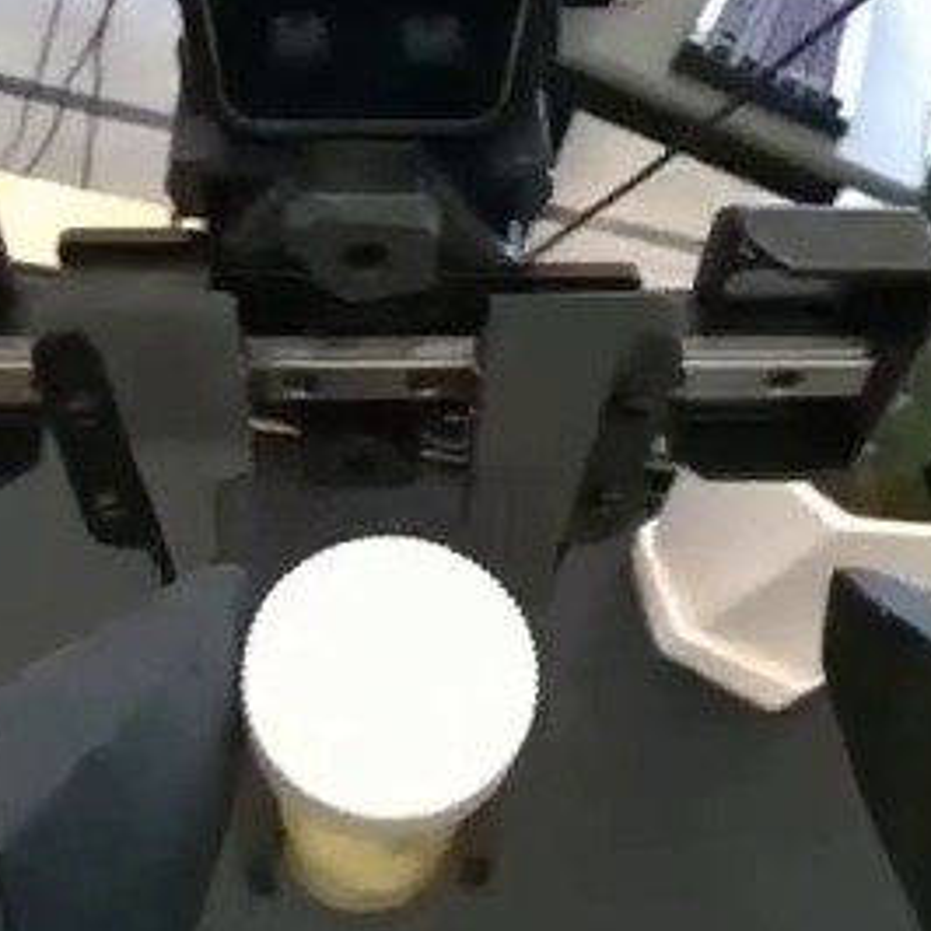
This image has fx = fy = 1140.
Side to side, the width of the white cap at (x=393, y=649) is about 0.03 m.
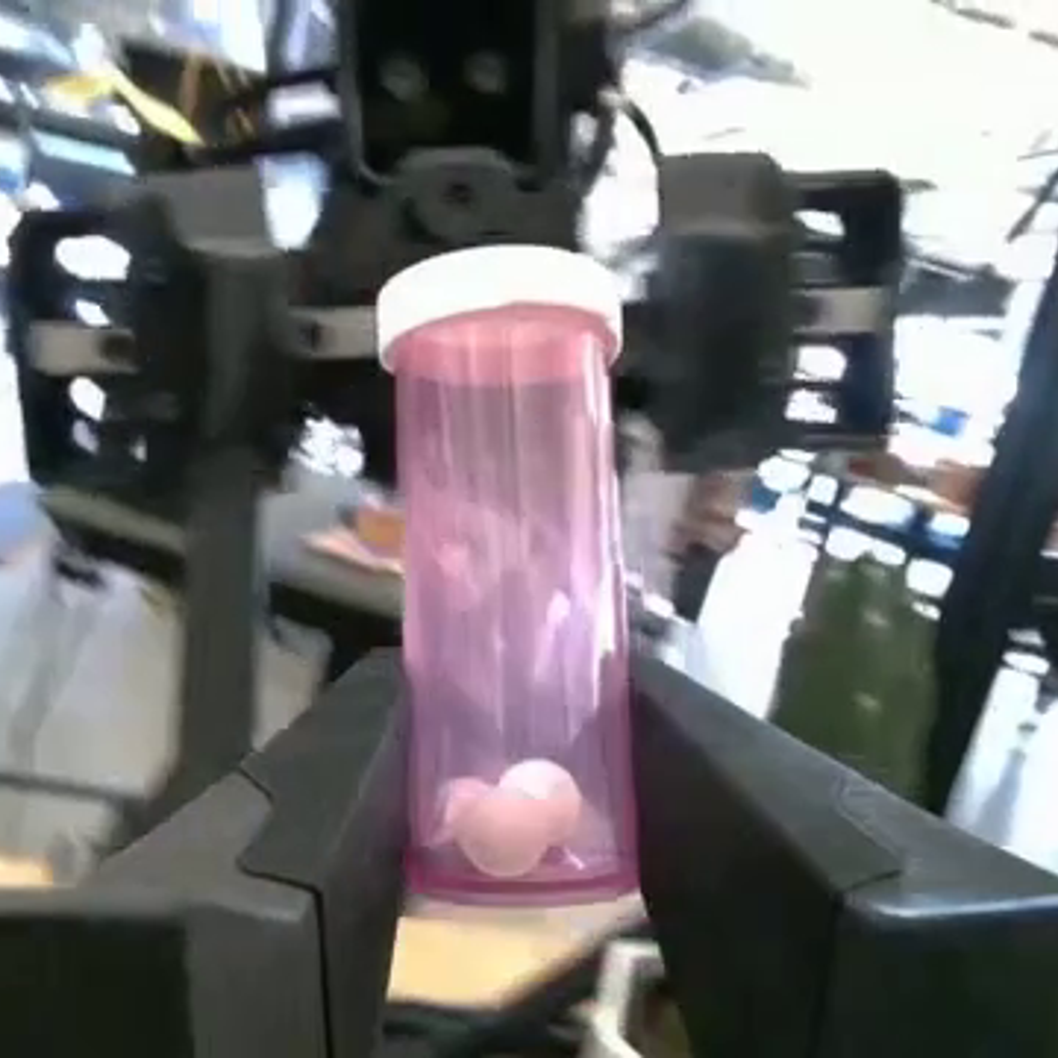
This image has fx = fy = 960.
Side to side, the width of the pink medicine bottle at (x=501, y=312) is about 0.02 m.
